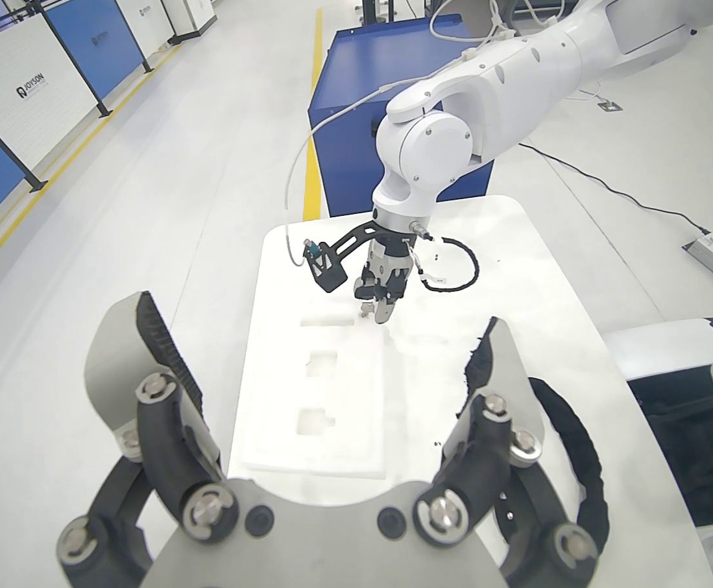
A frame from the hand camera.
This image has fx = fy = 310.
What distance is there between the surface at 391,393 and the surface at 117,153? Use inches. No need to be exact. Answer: Just about 133 in.
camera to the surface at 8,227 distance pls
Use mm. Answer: 2119 mm, roughly.
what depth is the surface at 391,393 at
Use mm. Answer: Roughly 489 mm from the viewpoint.
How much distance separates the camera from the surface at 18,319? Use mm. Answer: The camera is 1488 mm from the surface at 18,319.
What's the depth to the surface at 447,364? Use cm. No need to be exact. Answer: Close to 51 cm.
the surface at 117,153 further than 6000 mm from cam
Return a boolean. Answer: False
